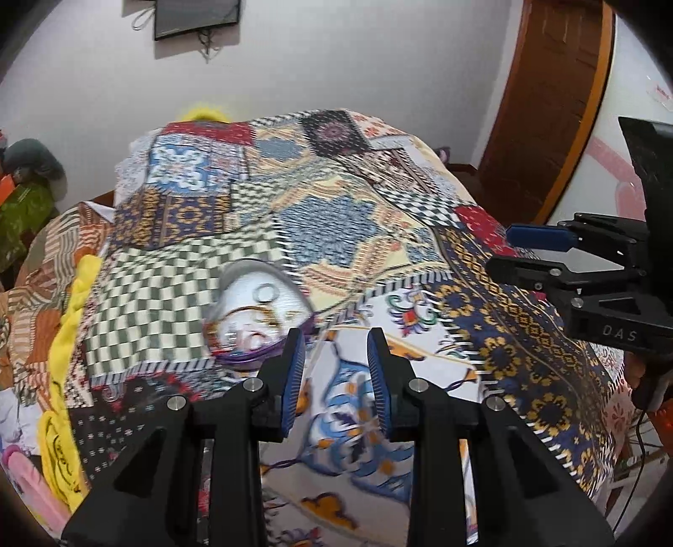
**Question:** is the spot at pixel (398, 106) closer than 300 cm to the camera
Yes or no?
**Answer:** Yes.

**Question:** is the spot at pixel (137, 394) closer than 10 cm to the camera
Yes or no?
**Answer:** No.

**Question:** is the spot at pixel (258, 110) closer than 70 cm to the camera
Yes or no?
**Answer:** No.

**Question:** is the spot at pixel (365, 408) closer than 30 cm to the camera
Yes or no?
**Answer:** Yes.

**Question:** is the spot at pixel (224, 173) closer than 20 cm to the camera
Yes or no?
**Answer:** No.

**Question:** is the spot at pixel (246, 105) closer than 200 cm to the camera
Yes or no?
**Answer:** Yes.

